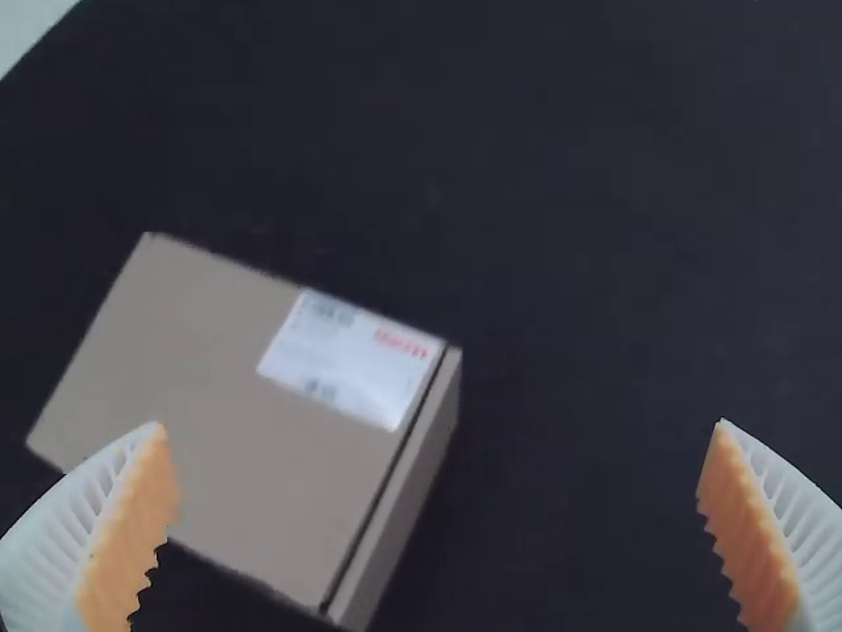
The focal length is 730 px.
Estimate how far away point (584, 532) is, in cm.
37.2
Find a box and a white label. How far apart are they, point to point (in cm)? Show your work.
Box: at (305, 407), depth: about 30.7 cm
White label: at (361, 362), depth: about 31.5 cm
Gap across the image: about 3.0 cm
Depth gap = 31.5 - 30.7 = 0.8 cm
Distance = sqrt(gap across the image^2 + depth gap^2) = sqrt(3.0^2 + 0.8^2) = 3.1 cm
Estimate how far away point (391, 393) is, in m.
0.308
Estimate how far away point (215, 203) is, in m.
0.477
